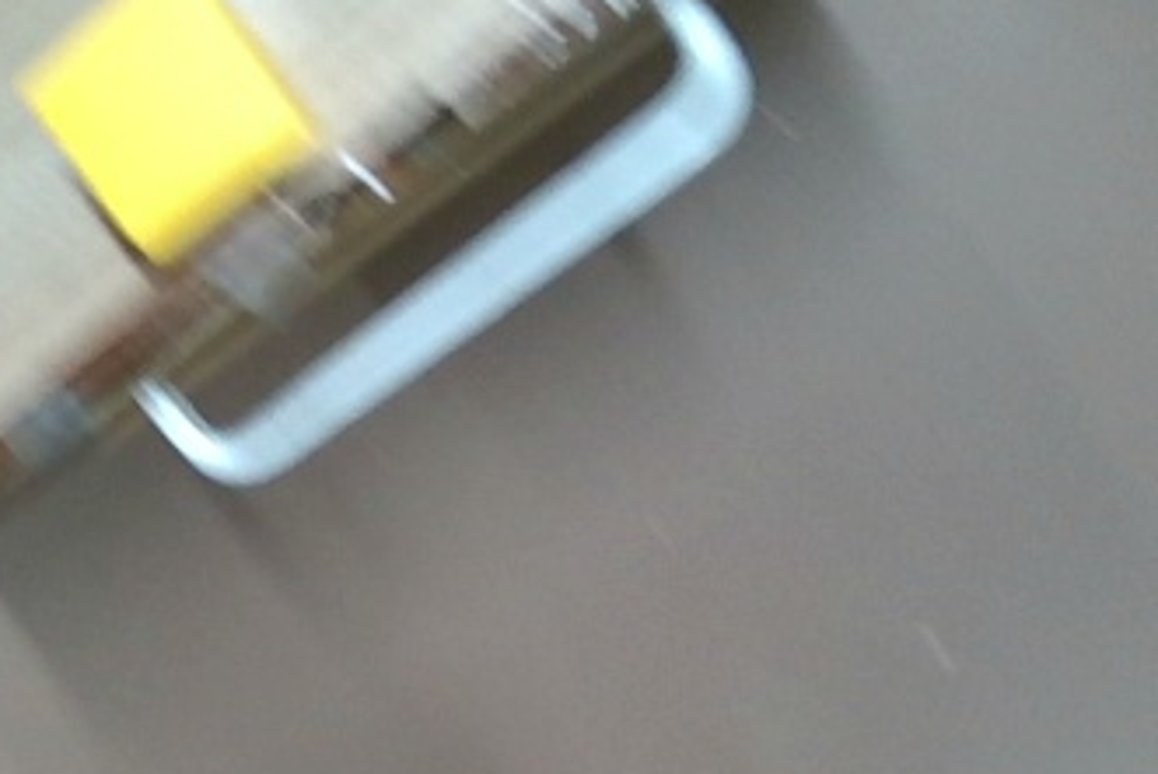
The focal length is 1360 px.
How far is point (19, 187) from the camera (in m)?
0.379
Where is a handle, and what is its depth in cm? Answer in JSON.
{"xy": [474, 309], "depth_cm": 36.1}
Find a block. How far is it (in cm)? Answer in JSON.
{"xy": [173, 110], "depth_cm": 32.5}
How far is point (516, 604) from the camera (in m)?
0.492
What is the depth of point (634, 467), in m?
0.479
